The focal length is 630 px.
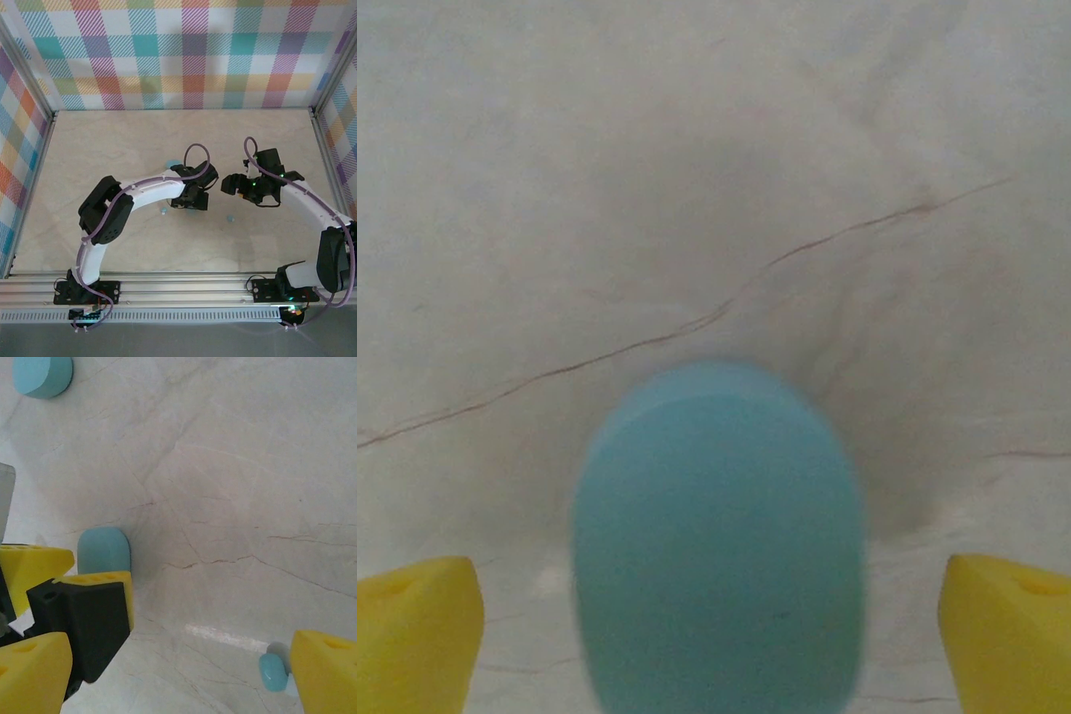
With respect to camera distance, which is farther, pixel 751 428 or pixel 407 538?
pixel 407 538

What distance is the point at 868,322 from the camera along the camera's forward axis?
0.336 ft

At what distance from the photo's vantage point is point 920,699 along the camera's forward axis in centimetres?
11.9

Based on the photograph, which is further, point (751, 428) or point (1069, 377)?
point (1069, 377)

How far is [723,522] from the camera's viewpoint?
83 millimetres

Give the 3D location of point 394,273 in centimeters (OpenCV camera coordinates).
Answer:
(-5.0, -1.3, 9.7)

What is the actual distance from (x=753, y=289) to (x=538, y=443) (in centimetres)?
4.3

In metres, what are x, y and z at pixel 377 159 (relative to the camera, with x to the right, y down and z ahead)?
(-0.051, -0.030, 0.093)

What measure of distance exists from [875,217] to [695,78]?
0.04 m

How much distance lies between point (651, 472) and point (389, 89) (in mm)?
68

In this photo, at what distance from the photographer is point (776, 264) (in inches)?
3.92

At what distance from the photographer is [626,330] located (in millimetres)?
101

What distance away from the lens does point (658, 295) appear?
0.10 meters

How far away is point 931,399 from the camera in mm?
106

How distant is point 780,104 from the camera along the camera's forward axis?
0.309ft

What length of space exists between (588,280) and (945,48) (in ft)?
0.21

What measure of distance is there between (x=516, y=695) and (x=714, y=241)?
90mm

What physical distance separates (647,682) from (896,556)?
50 mm

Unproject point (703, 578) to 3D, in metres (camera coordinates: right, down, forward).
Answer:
(-0.001, 0.030, 0.085)

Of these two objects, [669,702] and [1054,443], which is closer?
[669,702]

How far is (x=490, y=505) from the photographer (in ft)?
0.35
